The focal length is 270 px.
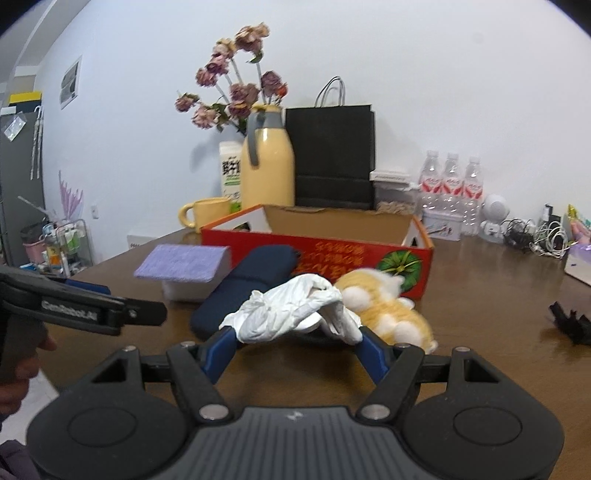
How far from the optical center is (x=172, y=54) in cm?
83.0

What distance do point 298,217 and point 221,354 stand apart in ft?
1.608

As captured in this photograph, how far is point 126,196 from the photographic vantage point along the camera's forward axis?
3.916ft

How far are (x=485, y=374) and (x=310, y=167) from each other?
2.364 ft

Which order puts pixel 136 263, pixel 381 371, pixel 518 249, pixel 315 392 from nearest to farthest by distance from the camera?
pixel 381 371
pixel 315 392
pixel 136 263
pixel 518 249

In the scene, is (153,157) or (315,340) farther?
(153,157)

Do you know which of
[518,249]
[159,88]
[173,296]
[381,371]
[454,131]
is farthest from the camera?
[159,88]

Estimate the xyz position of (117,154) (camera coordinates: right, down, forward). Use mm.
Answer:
(-937, -589, 1128)

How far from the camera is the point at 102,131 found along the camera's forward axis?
1118 millimetres

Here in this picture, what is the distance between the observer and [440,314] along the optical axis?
298mm

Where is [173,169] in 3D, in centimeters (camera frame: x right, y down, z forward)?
(-51.4, -41.0, 102.4)

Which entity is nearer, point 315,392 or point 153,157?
point 315,392

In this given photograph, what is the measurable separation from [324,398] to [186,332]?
0.162 meters

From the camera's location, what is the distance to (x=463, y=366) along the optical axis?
72 mm

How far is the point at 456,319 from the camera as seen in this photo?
28.3 cm

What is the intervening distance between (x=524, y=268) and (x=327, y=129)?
23.36 inches

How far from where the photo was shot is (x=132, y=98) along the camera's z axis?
3.191ft

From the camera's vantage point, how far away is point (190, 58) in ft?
2.687

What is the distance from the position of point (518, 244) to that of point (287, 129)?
726 millimetres

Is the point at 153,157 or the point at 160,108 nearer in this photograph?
the point at 160,108

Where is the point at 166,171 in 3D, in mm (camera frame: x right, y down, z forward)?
(-558, -410, 1043)

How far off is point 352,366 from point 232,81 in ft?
3.240

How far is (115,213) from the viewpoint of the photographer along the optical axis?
127.7 centimetres
